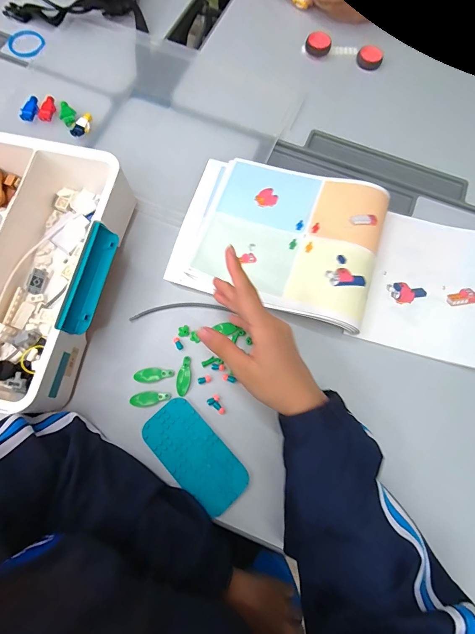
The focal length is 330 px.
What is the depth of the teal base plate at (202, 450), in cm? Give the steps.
Opposite edges: (156, 412), (234, 502)
Physical size ≈ 13.2 cm
Size in the image = sqrt((234 - 156)^2 + (502 - 412)^2) = 119 px
Distance = focal length * physical size / size in the image = 330 * 13.2 / 119 = 36.6 cm
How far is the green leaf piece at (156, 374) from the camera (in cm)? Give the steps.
Opposite edges: (133, 375), (173, 375)
Physical size ≈ 4.9 cm
Size in the image = 173 - 133 = 40 px
Distance = focal length * physical size / size in the image = 330 * 4.9 / 40 = 40.4 cm
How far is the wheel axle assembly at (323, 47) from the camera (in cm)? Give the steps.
Opposite edges: (305, 41), (382, 62)
Physical size ≈ 13.1 cm
Size in the image = sqrt((382 - 305)^2 + (62 - 41)^2) = 80 px
Distance = focal length * physical size / size in the image = 330 * 13.1 / 80 = 54.0 cm
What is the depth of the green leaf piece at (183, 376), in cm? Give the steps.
Opposite edges: (186, 356), (181, 397)
Physical size ≈ 4.9 cm
Size in the image = sqrt((186 - 181)^2 + (397 - 356)^2) = 41 px
Distance = focal length * physical size / size in the image = 330 * 4.9 / 41 = 39.4 cm
